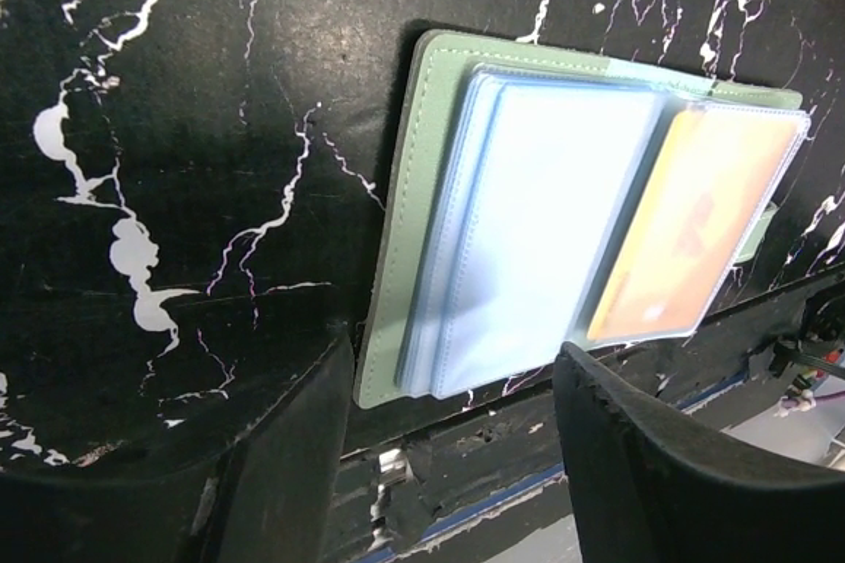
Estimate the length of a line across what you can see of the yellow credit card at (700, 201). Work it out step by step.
Physical span ≈ 9.0 cm
Edges: (632, 339), (746, 109)
Span in the image = √((746 − 632)² + (339 − 109)²) = 257 px
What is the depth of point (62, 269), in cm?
10.7
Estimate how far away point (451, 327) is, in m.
0.160
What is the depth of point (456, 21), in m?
0.123
